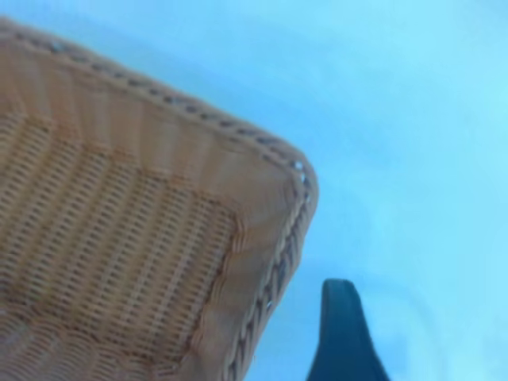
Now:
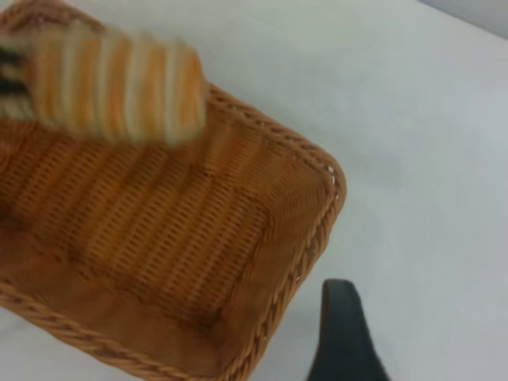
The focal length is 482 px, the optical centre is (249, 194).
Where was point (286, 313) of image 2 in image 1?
[268, 331]
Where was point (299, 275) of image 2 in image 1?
[270, 300]
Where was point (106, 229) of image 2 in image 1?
[45, 259]
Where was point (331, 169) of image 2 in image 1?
[299, 165]
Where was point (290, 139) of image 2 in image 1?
[245, 133]
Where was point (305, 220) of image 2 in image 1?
[274, 228]
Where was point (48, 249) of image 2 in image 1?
out of view
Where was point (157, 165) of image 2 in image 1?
[98, 176]
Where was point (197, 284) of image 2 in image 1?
[158, 312]
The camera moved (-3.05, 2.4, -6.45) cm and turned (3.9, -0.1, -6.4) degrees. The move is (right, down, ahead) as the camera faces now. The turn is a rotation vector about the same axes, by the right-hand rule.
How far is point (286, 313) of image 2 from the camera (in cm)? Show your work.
In image 1: (268, 331)
Lens distortion: small
Corrected for the turn = (268, 331) rotated by (-3.9, 0.1, 6.4) degrees = (252, 369)
Disparity in y = 369 - 313 = 56 px
Pixels from centre = 369 - 194 = 175 px
Depth = (focal length * move down - pixels from centre * move ahead) / disparity = (482 * 2.4 - 175 * (-6.45)) / 56 = (1156.8 - (-1128.75)) / 56 = 2285.55 / 56 = 40.8 cm
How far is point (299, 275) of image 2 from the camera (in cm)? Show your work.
In image 1: (270, 300)
Lens distortion: small
Corrected for the turn = (270, 300) rotated by (-3.9, 0.1, 6.4) degrees = (257, 337)
Disparity in y = 337 - 275 = 62 px
Pixels from centre = 337 - 194 = 143 px
Depth = (focal length * move down - pixels from centre * move ahead) / disparity = (482 * 2.4 - 143 * (-6.45)) / 62 = (1156.8 - (-922.35)) / 62 = 2079.15 / 62 = 33.5 cm
